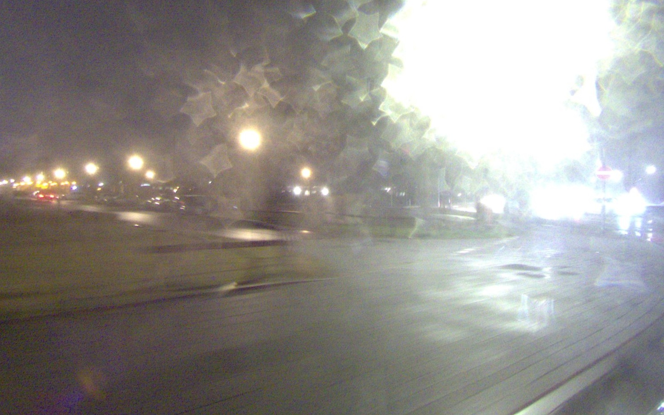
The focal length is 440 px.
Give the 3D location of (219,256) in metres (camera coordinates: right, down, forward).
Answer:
(-2.32, 0.98, 9.03)

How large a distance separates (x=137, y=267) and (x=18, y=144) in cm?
3383

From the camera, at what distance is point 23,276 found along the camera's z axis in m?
6.36

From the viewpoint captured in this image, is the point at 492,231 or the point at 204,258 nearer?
the point at 204,258

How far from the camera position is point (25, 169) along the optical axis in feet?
114

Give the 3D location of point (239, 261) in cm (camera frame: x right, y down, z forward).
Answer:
(-180, 101, 850)

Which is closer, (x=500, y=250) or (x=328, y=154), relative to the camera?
(x=500, y=250)

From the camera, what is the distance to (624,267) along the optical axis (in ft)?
30.8

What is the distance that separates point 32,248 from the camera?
31.4 feet

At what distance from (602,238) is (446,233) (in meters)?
5.24

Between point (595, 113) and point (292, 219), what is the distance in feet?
47.4

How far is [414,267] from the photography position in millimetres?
8934

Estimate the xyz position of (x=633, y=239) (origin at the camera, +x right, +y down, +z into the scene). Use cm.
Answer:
(1021, 104, 1561)

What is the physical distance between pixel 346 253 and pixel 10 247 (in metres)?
7.81

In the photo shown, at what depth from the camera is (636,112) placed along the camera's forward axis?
736 inches

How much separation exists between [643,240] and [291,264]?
1321 centimetres

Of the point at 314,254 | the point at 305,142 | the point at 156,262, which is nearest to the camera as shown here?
the point at 156,262

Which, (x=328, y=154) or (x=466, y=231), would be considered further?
(x=328, y=154)

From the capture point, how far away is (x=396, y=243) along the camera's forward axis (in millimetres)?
13316

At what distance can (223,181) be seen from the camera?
48102mm

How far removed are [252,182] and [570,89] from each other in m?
27.5

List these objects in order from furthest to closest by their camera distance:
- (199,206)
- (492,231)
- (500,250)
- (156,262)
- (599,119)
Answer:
1. (199,206)
2. (599,119)
3. (492,231)
4. (500,250)
5. (156,262)

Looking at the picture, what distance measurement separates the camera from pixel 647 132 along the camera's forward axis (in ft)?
60.8
